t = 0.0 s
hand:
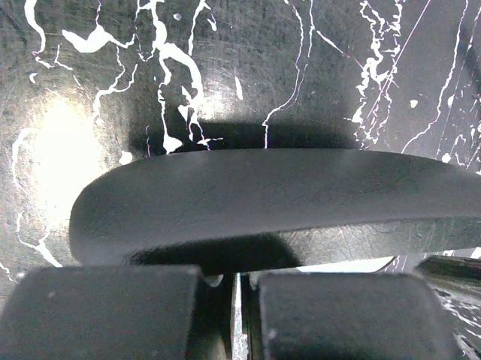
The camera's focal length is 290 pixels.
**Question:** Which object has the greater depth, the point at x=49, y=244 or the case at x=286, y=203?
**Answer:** The farther one is the point at x=49, y=244.

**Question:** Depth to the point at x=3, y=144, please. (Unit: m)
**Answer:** Somewhere near 0.114 m.

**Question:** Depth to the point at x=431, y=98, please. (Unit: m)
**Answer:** The depth is 0.166 m.

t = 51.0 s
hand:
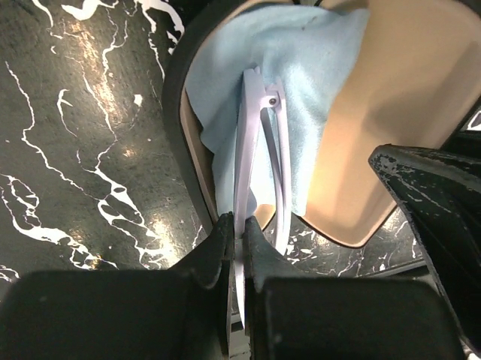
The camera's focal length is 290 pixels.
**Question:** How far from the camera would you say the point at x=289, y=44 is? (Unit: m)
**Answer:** That's 0.108 m.

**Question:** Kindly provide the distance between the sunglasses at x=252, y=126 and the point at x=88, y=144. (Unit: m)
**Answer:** It comes to 0.125 m.

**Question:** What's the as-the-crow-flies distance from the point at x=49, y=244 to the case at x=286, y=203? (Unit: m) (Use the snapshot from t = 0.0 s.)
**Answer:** Around 0.117 m.

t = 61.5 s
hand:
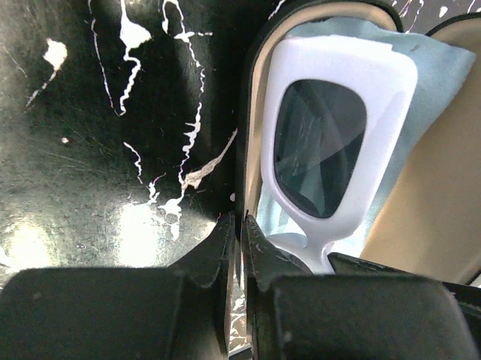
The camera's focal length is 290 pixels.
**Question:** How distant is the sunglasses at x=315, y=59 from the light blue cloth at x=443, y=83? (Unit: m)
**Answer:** Best guess: 0.043 m.

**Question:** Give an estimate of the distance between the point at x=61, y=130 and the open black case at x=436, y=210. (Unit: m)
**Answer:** I get 0.139 m.

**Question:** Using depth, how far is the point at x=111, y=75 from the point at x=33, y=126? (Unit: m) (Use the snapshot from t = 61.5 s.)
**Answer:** Looks like 0.027 m.

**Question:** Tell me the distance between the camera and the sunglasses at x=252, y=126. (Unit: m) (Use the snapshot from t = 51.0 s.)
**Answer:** Around 0.091 m.

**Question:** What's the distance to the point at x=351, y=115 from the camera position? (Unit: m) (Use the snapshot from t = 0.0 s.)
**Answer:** It's about 0.154 m away.

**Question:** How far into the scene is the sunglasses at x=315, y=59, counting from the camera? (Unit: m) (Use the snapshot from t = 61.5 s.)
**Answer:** That's 0.086 m.

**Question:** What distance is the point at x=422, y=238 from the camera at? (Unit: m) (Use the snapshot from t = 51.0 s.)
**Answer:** Looks like 0.113 m.

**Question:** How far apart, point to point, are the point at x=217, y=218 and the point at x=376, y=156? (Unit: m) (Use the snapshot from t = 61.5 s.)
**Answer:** Close to 0.083 m.

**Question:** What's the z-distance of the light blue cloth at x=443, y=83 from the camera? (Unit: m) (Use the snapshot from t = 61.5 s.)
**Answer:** It's 0.091 m away.

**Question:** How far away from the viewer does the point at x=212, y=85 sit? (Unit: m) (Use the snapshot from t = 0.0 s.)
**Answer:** The camera is 0.129 m from the point at x=212, y=85.

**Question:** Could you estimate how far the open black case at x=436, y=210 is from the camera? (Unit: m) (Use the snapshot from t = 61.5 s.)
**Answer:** Roughly 0.116 m.

